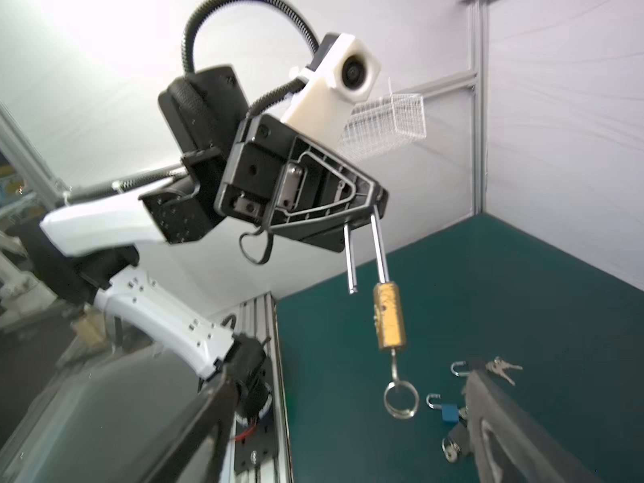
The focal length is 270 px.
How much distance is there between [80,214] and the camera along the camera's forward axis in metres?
0.335

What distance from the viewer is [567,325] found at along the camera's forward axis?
1.534 ft

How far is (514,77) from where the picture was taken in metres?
0.599

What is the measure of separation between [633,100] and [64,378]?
135.8 cm

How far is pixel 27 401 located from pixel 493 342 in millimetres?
1096

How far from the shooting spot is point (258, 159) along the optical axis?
0.182 meters

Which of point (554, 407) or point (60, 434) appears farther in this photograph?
point (60, 434)

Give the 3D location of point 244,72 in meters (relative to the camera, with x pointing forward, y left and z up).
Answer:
(0.592, 0.163, 0.340)

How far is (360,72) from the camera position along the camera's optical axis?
194mm

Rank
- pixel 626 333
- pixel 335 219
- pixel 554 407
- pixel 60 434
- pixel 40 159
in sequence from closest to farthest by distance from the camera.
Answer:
pixel 335 219 → pixel 554 407 → pixel 626 333 → pixel 40 159 → pixel 60 434

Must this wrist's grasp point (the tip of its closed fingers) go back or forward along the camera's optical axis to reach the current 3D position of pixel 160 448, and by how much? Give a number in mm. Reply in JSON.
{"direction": "back", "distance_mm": 29}

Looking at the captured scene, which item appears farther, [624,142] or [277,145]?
[624,142]

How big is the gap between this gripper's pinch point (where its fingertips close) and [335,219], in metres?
0.083

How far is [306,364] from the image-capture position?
0.587m

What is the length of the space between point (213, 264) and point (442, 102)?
29.13 inches

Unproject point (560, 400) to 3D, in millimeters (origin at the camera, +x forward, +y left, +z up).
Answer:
(384, -363, -228)

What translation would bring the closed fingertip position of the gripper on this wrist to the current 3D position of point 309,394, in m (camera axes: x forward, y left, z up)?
(0.435, 0.029, -0.223)

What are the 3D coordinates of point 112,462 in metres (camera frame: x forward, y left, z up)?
(0.550, 0.374, -0.372)

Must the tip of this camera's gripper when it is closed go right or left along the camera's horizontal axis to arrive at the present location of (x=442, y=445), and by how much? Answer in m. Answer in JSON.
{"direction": "right", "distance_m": 0.169}

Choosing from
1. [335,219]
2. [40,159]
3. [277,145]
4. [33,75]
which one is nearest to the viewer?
[335,219]

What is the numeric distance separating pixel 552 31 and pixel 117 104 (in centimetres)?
87.7

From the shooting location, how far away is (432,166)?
30.54 inches

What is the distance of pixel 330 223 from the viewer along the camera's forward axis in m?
0.159

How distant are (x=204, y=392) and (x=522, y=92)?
812mm

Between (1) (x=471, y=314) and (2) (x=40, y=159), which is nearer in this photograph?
(1) (x=471, y=314)

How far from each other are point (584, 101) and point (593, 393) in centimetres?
49.5

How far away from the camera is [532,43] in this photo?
530mm
